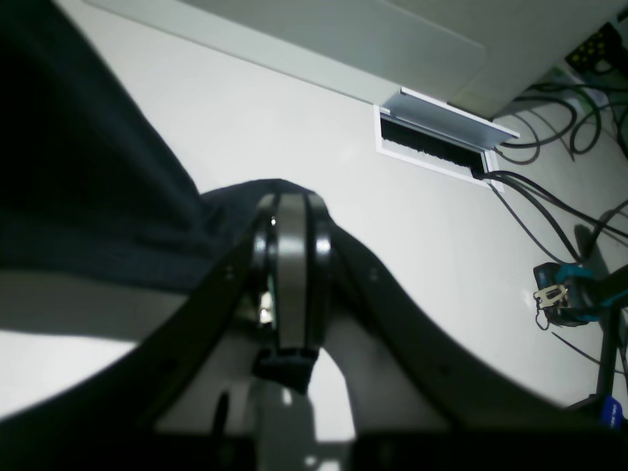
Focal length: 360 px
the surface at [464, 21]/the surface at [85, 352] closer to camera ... surface at [85, 352]
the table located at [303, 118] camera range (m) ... 0.47
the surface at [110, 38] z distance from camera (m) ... 0.41
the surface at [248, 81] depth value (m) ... 0.46
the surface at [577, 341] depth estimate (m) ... 0.52
